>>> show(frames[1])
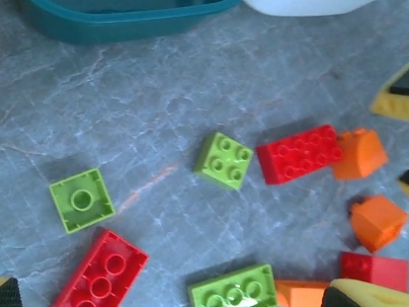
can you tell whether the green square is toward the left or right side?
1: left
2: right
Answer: 1: left
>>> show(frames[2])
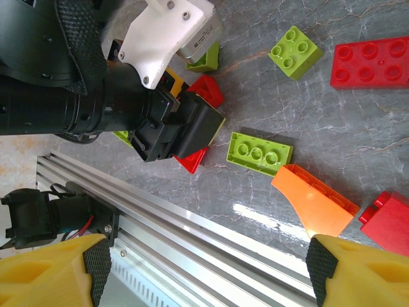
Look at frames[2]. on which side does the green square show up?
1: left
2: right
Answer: 2: right
